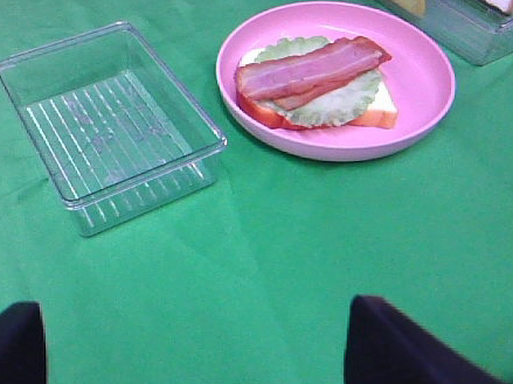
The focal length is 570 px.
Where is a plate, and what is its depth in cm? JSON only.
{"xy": [420, 76], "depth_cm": 54.1}
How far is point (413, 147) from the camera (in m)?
0.50
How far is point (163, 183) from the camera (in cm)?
44.2
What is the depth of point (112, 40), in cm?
54.7
